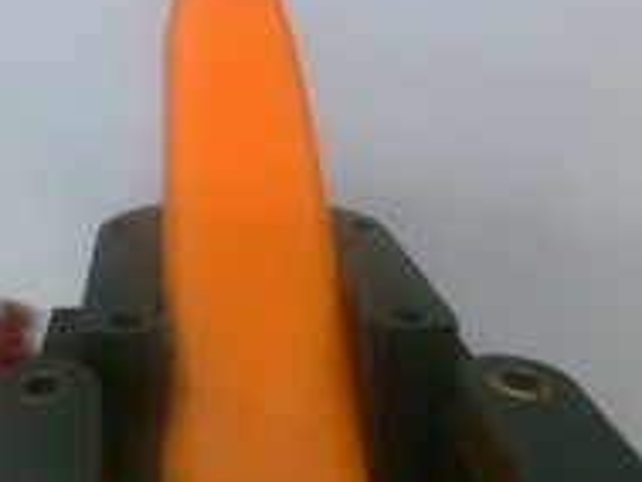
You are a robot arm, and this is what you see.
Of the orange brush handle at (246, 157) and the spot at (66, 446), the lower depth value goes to the spot at (66, 446).
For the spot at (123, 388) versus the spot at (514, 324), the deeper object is the spot at (514, 324).
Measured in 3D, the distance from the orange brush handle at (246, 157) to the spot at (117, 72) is 6.9 in.
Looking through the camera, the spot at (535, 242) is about 8.0 in away.
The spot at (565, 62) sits 9.7 in from the camera.
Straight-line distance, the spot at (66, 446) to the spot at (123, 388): 0.6 in.
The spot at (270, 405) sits 3.1 in from the camera.
